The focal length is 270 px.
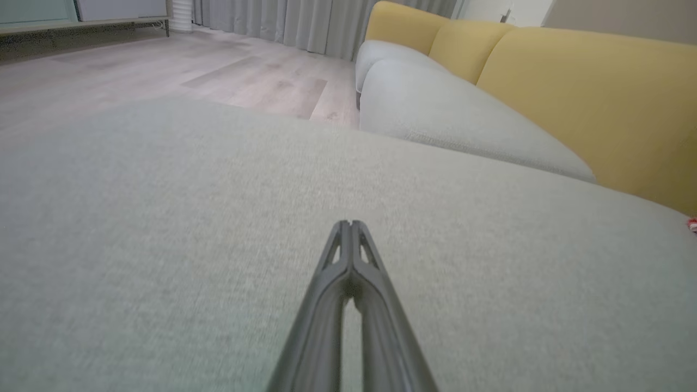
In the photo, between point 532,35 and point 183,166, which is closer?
point 183,166

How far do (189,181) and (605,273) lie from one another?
0.363 metres

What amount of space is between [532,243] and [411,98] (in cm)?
62.3

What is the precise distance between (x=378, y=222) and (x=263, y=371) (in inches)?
5.13

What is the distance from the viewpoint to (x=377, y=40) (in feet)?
8.061

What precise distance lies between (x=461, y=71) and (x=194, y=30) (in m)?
2.780

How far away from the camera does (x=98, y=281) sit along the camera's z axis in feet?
0.446

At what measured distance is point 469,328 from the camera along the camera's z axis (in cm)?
15.9

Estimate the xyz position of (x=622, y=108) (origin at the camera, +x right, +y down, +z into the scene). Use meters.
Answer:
(0.726, -0.265, 0.667)

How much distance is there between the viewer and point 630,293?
21.1cm

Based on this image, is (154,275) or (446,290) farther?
(446,290)

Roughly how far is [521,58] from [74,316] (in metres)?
1.536

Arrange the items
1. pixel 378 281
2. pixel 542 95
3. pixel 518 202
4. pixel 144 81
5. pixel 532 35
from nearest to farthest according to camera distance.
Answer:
pixel 378 281 < pixel 518 202 < pixel 542 95 < pixel 532 35 < pixel 144 81

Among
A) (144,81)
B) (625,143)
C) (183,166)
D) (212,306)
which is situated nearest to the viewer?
(212,306)

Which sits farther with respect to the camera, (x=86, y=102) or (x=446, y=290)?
(x=86, y=102)

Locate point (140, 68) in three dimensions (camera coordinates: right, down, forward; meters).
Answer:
(-1.195, -0.801, 1.481)

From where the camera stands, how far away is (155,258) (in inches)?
6.04

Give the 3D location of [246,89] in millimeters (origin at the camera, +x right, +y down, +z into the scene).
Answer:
(-609, -717, 1594)

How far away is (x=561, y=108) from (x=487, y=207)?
891mm

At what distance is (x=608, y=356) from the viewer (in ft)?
0.534

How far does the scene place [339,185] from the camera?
247mm

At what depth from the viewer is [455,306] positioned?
16.8 centimetres

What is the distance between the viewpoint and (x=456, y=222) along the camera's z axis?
236mm
